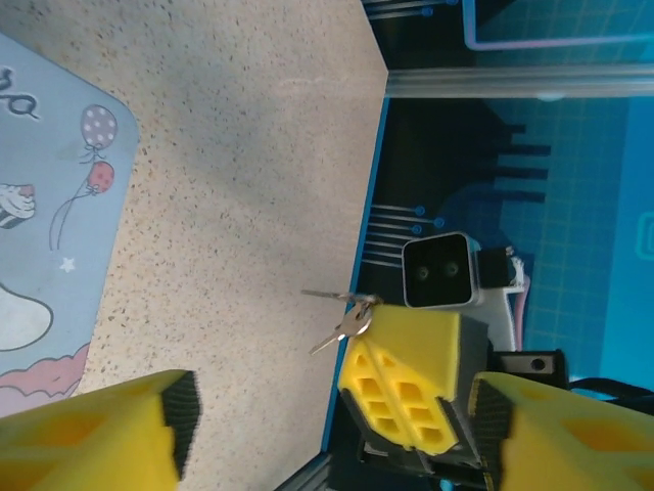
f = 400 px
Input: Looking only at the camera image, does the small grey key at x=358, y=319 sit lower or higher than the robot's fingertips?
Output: higher
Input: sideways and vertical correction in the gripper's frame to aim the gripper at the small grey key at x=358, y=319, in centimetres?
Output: 0.9 cm right and 2.0 cm down
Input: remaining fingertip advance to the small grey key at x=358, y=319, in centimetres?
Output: 5.3 cm
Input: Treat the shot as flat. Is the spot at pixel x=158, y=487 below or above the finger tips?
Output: below
